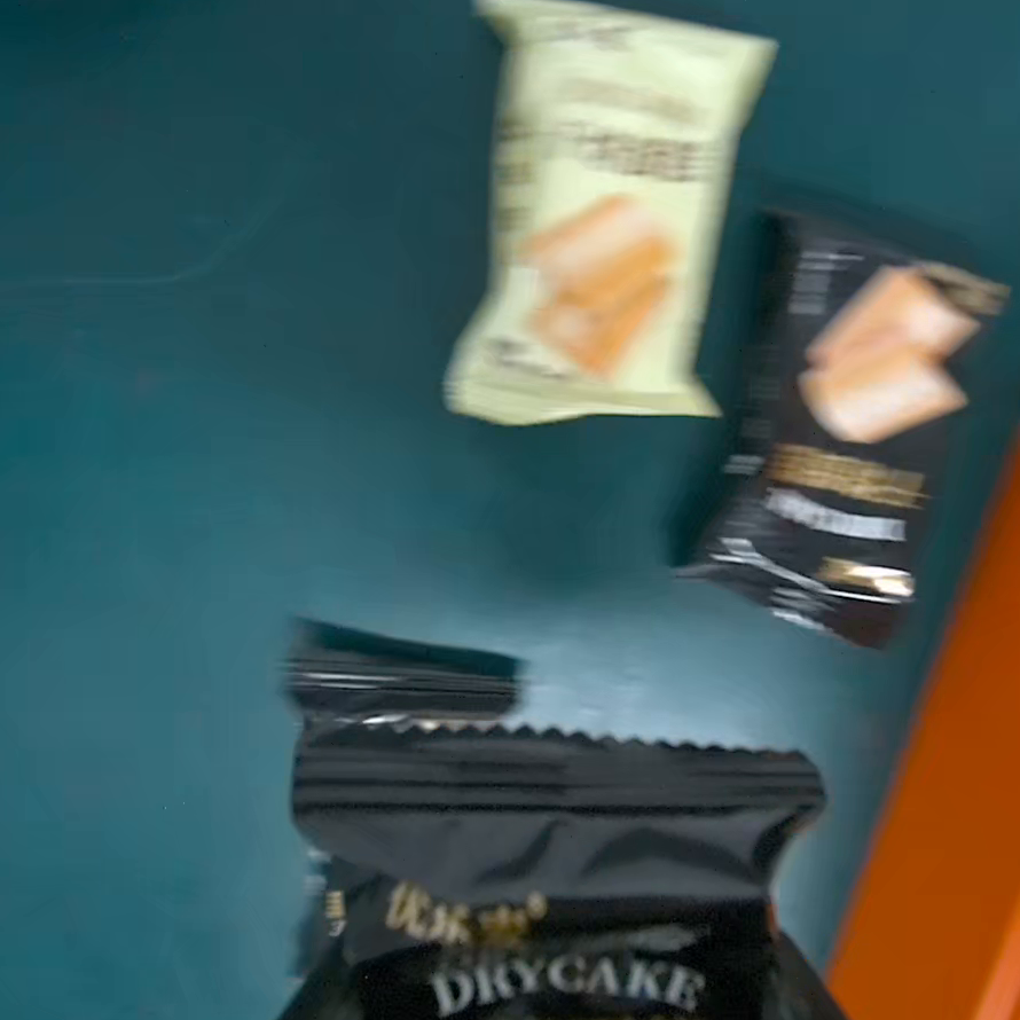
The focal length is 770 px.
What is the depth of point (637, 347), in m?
0.15
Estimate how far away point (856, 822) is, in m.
0.19
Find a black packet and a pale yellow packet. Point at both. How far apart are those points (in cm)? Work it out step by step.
Black packet: pixel (833, 467), depth ≈ 15.9 cm
Pale yellow packet: pixel (627, 94), depth ≈ 14.4 cm
Gap across the image ≈ 7.7 cm
Depth gap = 15.9 - 14.4 = 1.5 cm
Straight-line distance = sqrt(gap across the image^2 + depth gap^2) = sqrt(7.7^2 + 1.5^2) = 7.8 cm
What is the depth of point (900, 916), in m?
0.18
